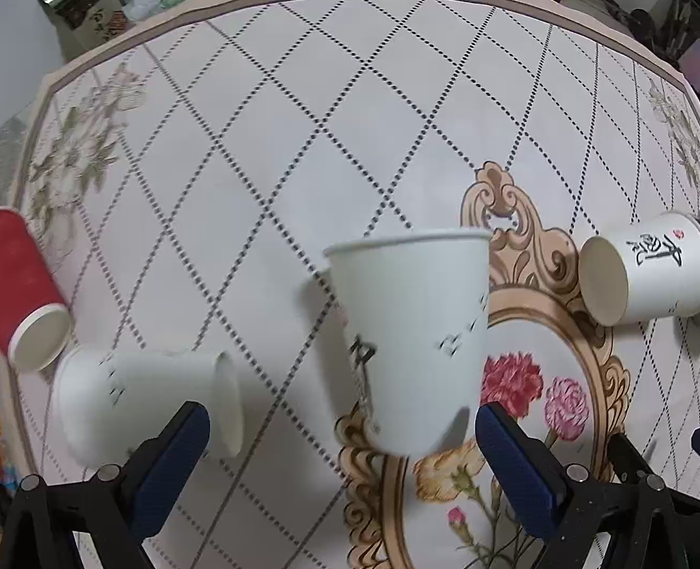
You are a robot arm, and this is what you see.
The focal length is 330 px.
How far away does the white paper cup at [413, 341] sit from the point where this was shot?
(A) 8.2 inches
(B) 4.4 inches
B
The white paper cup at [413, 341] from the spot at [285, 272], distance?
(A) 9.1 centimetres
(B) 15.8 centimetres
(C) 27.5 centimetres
A
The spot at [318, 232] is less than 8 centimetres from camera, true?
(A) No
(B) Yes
A
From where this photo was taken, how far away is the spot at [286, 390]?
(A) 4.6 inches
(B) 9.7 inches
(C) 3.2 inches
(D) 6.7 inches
D
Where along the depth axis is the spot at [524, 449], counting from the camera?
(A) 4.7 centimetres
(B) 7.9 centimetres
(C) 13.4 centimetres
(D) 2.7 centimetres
B
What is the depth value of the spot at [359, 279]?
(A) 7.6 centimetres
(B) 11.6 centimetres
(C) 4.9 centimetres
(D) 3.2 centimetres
B
